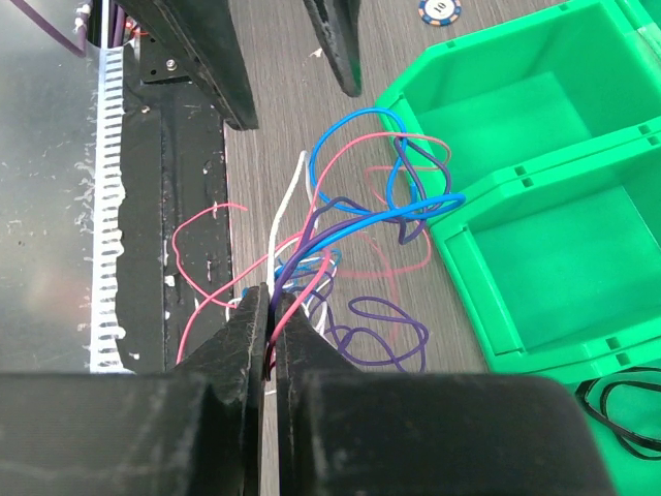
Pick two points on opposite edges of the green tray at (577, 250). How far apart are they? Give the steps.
True size ≈ 12.1 cm
Edge pixels: (565, 163), (630, 345)
Size in pixels = √((630 - 565)² + (345 - 163)²) = 193 px
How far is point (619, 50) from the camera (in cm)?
32.7
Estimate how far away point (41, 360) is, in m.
0.39
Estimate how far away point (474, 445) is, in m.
0.03
